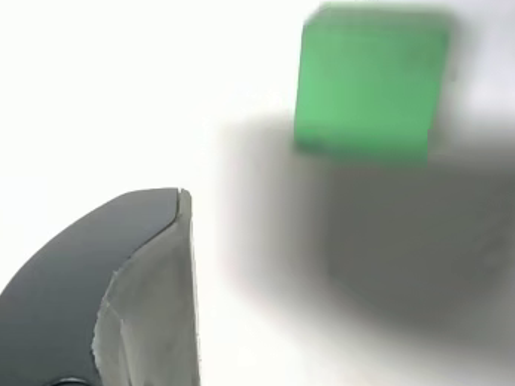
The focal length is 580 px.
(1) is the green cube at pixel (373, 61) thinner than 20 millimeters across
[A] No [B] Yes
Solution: [A] No
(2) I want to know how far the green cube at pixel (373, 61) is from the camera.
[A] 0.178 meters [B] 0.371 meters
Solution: [A] 0.178 meters
